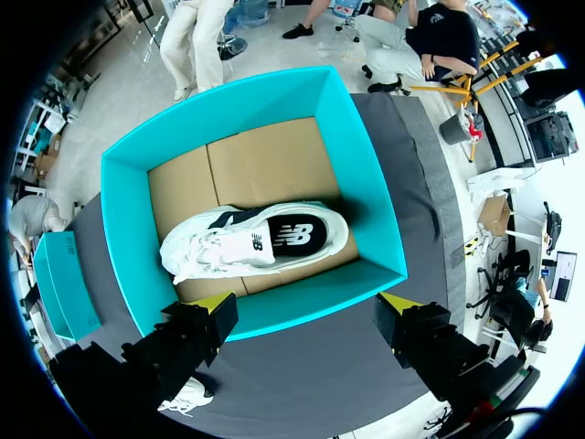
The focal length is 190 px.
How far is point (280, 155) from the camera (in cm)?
31.6
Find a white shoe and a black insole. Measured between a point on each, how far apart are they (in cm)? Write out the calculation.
White shoe: at (226, 241), depth ≈ 21.8 cm
Black insole: at (299, 233), depth ≈ 27.8 cm
Gap across the image ≈ 8.7 cm
Depth gap = 27.8 − 21.8 = 6.0 cm
Straight-line distance = √(gap across the image² + depth gap²) = √(8.7² + 6.0²) = 10.6 cm
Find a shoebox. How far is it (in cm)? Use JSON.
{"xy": [293, 142], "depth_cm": 31.9}
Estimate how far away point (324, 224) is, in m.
0.262
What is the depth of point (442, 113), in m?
1.264
